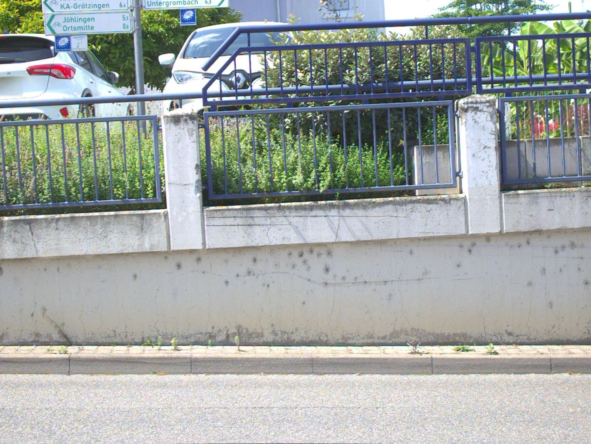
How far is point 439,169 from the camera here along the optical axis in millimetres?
11148

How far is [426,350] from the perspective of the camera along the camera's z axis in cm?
1069

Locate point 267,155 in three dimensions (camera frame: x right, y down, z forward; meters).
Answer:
(-0.26, -0.62, 11.85)

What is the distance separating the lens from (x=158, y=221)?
35.2 feet

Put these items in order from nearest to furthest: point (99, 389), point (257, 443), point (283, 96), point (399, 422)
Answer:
point (257, 443), point (399, 422), point (99, 389), point (283, 96)

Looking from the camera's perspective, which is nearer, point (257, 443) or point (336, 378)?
point (257, 443)

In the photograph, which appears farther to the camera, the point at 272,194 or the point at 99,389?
the point at 272,194

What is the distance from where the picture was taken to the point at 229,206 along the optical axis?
11049 mm

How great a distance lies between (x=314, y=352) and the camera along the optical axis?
10.8 metres

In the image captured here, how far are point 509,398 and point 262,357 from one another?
2177 mm

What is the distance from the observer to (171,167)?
430 inches

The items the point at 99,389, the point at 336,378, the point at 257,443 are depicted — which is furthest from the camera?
the point at 336,378

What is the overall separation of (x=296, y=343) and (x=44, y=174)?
2643mm

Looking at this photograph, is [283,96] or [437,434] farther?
[283,96]

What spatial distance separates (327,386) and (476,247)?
193 centimetres

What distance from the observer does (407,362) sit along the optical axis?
10.5m

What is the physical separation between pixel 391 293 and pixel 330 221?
84cm

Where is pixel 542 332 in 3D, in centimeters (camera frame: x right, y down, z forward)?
(214, 95, 1102)

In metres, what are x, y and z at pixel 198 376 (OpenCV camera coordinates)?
(-0.79, 1.26, 10.38)

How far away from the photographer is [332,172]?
1097 centimetres

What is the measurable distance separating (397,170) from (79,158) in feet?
9.46

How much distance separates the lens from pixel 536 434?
321 inches

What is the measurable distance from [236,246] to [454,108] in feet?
7.26
